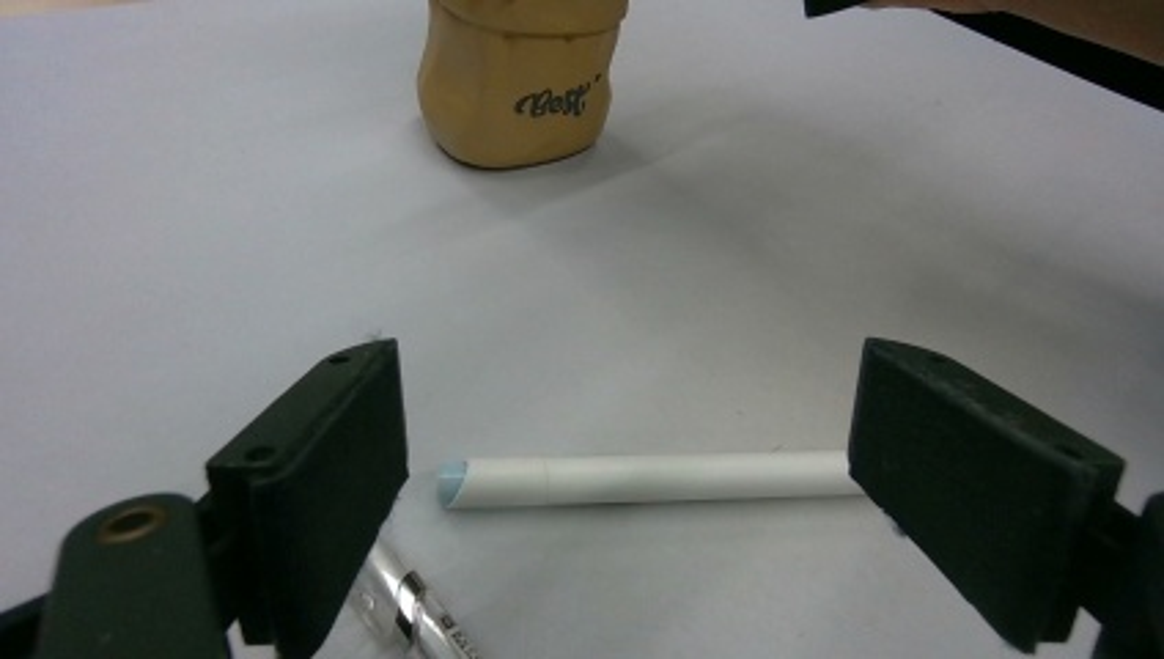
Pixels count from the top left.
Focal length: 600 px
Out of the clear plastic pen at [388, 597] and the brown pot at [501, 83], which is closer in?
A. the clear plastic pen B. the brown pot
A.
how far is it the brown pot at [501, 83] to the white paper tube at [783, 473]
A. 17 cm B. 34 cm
A.
